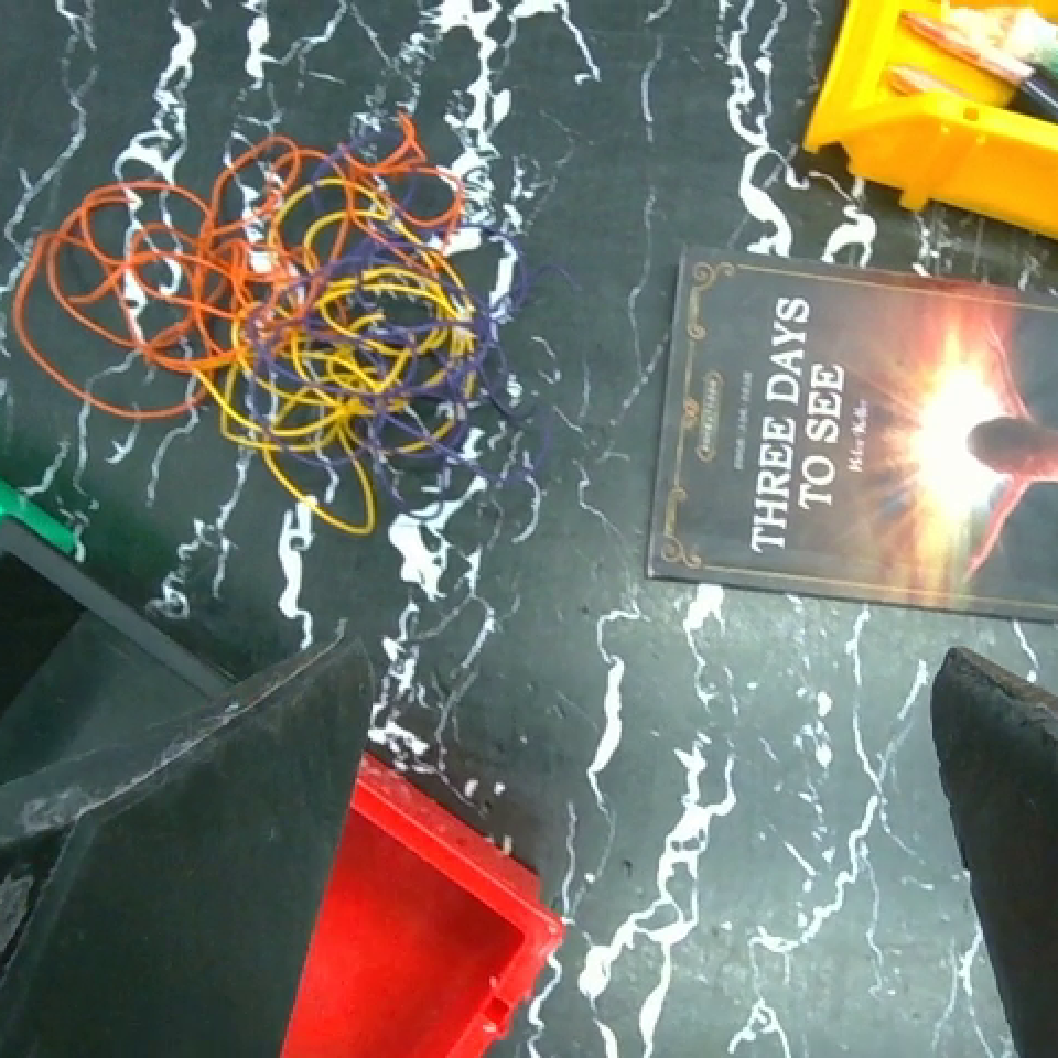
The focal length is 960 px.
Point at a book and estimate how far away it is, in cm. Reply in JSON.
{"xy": [893, 446], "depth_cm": 42.0}
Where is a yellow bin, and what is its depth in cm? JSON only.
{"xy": [946, 148], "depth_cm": 39.0}
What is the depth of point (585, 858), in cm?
40.1
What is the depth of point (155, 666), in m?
0.394
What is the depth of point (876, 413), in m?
0.420
